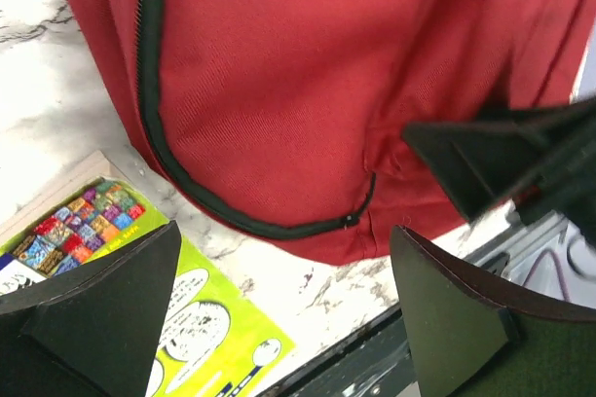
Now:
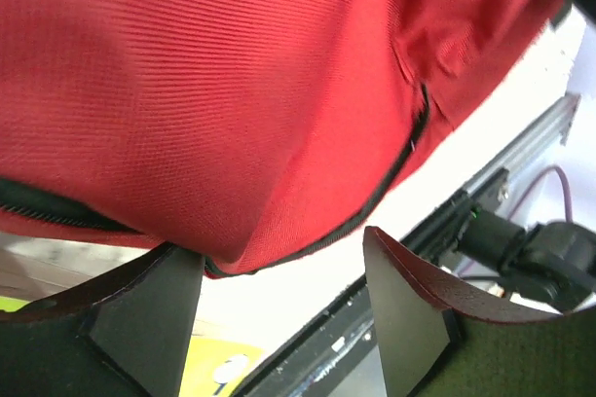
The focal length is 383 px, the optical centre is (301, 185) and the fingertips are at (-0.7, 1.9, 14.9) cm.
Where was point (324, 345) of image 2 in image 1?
[336, 387]
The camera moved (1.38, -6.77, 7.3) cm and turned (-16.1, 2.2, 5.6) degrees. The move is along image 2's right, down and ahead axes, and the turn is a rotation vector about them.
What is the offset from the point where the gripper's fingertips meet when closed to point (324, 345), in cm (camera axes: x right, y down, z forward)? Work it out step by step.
Match in image 1: (336, 387)
Lens distortion: small
Corrected for the turn = (336, 387) rotated by (16.1, -2.2, -5.6) degrees = (331, 261)
Parallax in y = 261 − 345 = -84 px
Pixels from centre = 261 − 185 = 76 px
Depth = (focal length × move down − pixels from centre × move ahead) / parallax = (383 × (-6.77) − 76 × 7.3) / (-84) = (-2592.91 − 554.8) / (-84) = -3147.71 / (-84) = 37.5 cm
Right of the camera ≈ 2.3 cm
Down from the camera ≈ 15.8 cm
From the fingertips = (right, down, depth) − fingertips = (2.3, 15.8, 37.5) − (-0.7, 1.9, 14.9) = (3.0, 13.9, 22.6) cm
Between the fingers? no
